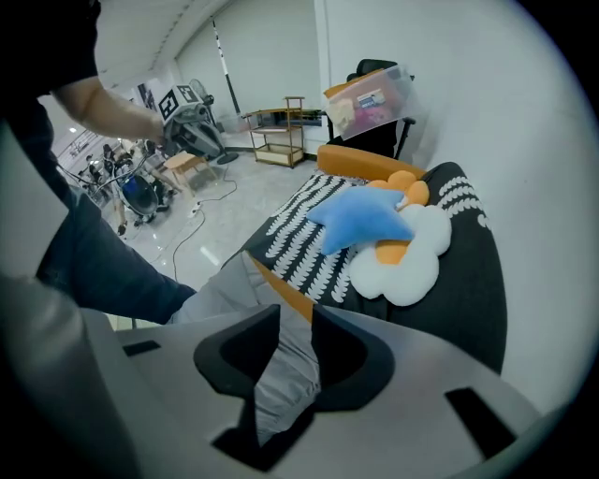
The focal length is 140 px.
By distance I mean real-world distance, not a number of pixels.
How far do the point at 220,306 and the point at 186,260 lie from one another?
97.4cm

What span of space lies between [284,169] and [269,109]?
0.839 meters

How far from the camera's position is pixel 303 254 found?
1.482 ft

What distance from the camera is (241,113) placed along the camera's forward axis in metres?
1.590

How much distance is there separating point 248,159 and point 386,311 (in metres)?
2.336

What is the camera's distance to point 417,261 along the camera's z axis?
26.5 cm

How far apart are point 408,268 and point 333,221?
241 mm

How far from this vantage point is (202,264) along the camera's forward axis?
89.6 cm

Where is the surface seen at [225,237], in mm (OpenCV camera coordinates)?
(-588, -10, 1031)

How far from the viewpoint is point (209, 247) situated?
983 mm

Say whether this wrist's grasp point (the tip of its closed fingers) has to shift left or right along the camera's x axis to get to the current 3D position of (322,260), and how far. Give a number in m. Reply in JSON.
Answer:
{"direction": "right", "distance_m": 0.077}

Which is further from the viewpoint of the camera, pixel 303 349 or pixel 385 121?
pixel 385 121

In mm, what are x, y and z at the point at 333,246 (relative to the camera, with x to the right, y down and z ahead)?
(95, 23, 390)

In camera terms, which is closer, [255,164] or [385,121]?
[385,121]

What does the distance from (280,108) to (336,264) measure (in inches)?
73.22

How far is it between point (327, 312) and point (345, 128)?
106.9cm

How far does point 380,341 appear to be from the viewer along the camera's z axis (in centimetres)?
5.4

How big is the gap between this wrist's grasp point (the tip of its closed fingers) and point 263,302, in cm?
20.4

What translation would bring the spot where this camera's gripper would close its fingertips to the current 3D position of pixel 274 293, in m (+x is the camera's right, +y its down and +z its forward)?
(-0.049, 0.069, 0.192)

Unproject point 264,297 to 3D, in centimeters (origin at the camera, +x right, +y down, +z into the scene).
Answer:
(-7.7, 12.9, 28.7)

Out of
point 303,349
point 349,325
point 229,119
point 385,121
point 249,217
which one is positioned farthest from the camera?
point 229,119

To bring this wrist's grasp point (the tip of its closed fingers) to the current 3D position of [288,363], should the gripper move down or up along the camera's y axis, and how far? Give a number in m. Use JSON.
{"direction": "down", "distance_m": 0.171}

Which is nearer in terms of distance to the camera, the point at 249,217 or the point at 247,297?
the point at 247,297

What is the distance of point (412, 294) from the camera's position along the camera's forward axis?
24.5 cm

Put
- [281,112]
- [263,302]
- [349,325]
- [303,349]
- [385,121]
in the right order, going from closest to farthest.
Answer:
1. [349,325]
2. [303,349]
3. [263,302]
4. [385,121]
5. [281,112]

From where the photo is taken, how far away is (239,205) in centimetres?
124.7

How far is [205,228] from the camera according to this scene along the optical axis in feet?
3.635
